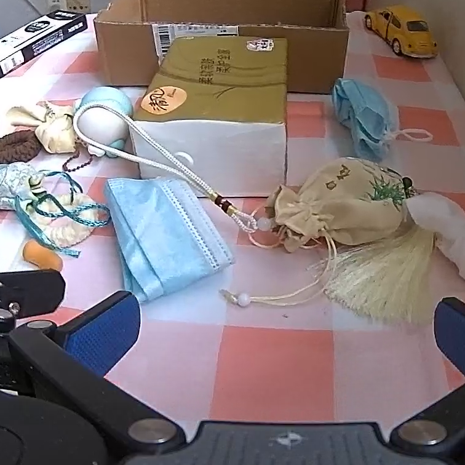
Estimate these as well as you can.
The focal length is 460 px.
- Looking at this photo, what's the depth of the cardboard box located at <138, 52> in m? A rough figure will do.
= 0.38
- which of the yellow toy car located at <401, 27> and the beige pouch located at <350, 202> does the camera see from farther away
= yellow toy car
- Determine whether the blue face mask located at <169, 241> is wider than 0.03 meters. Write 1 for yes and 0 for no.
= 1
